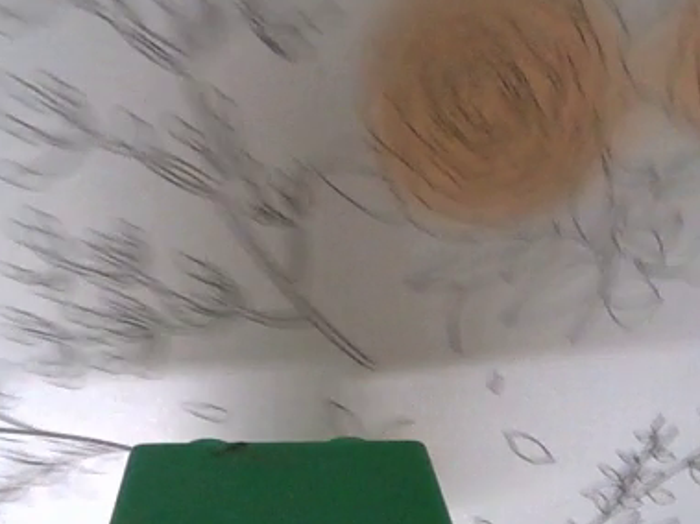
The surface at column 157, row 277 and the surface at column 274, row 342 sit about 2 cm from each other.
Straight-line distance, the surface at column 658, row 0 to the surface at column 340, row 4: 5 cm.
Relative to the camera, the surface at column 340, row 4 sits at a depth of 11 cm.
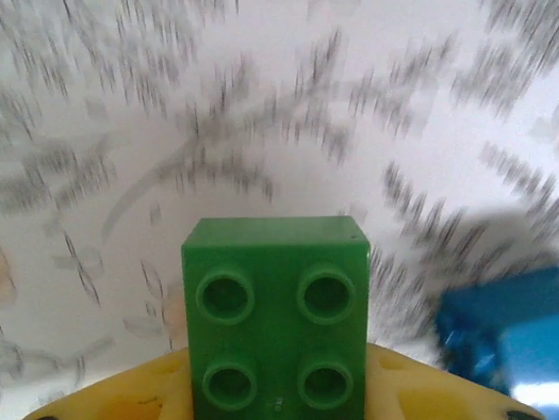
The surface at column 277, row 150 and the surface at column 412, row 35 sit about 5 cm from each other.
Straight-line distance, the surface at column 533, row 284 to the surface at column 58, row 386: 14 cm.
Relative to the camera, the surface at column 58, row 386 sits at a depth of 12 cm.
